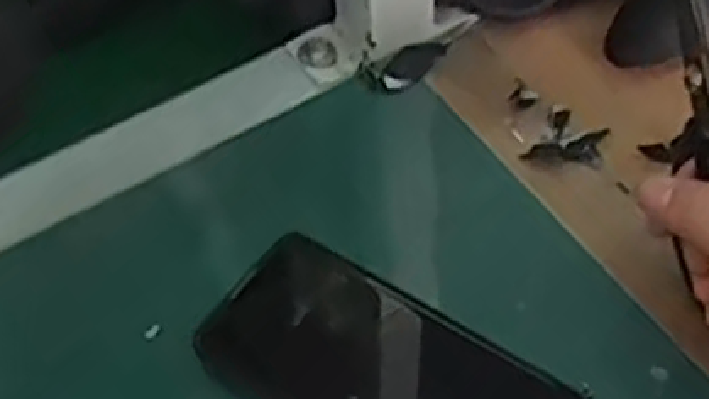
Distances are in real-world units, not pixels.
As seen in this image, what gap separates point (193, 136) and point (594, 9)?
0.237 metres

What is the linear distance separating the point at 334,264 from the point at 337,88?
0.414 feet

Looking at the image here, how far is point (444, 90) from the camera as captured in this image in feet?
1.923

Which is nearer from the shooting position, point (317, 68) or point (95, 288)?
point (95, 288)

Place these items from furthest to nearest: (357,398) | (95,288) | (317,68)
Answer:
(317,68)
(95,288)
(357,398)

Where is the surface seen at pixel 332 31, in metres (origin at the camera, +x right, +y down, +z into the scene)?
(-0.012, -0.093, 0.608)

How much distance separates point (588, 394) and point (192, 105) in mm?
249

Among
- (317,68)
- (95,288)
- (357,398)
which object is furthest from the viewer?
(317,68)

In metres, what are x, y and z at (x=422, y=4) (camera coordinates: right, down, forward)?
(0.036, -0.104, 0.580)

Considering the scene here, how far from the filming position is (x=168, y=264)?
523 millimetres

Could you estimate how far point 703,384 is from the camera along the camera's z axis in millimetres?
468

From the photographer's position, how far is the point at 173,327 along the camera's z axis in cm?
50.0

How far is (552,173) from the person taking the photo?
1.776 ft

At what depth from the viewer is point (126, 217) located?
0.538 meters

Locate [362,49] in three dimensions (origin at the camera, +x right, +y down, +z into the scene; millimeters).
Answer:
(5, -81, 593)

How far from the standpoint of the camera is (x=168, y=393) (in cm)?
48.0

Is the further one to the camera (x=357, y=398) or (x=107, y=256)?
(x=107, y=256)

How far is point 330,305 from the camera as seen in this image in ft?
1.579

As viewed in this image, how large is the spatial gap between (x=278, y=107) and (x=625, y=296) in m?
0.207

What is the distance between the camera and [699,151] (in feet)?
1.477

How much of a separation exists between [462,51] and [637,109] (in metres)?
0.102

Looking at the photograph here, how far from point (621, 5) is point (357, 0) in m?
0.148
